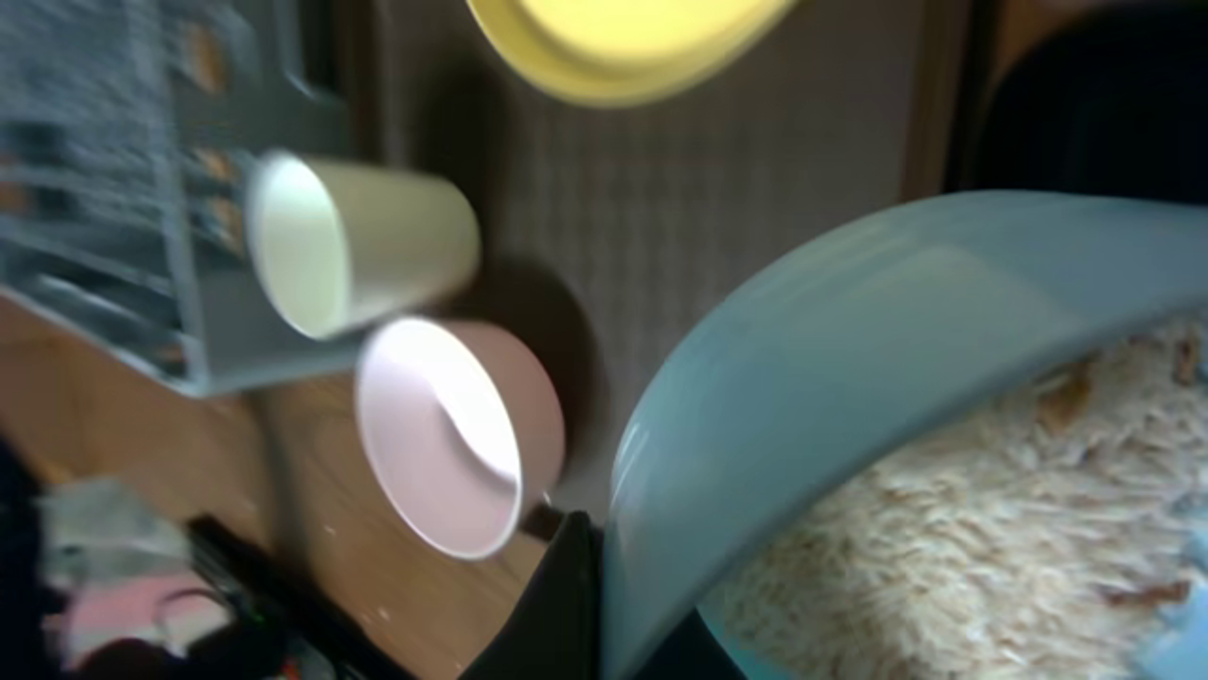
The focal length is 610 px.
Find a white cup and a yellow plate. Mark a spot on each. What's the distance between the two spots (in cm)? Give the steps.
White cup: pixel (363, 233), depth ~ 25.9 cm
Yellow plate: pixel (610, 53), depth ~ 24.9 cm
Difference across the image ~ 12.7 cm
Depth difference = 25.9 - 24.9 = 1.0 cm
Total distance = sqrt(difference across the image**2 + depth difference**2) = sqrt(12.7**2 + 1.0**2) = 12.7 cm
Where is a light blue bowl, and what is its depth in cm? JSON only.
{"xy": [971, 286], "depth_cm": 6.8}
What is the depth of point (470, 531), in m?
0.316
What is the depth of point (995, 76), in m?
0.176
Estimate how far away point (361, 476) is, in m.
0.443
